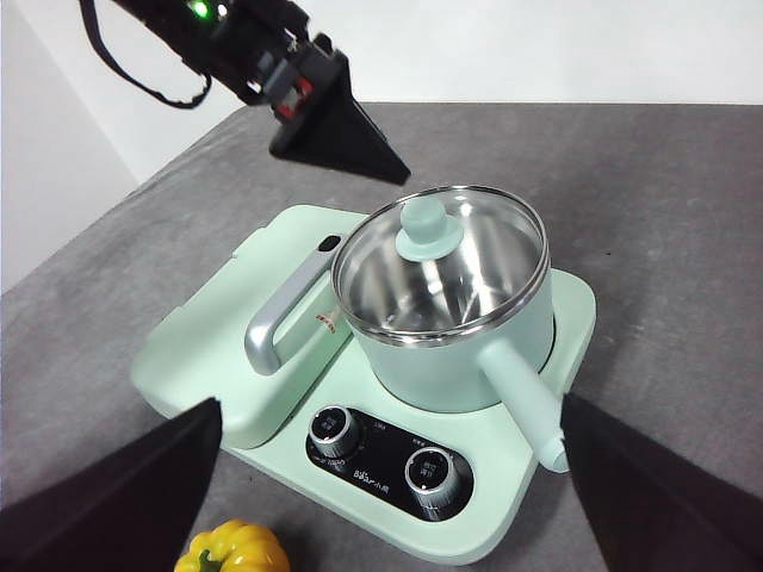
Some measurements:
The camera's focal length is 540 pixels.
Tell me the width of the lid near (444,274) in the real world. I need it in inches. Just the number.
4.0

Quick question, how long is the lid near (444,274), in inches? Just the number.
5.9

From the camera, how far is the lid near (444,274), in inches? Just the number.
14.2

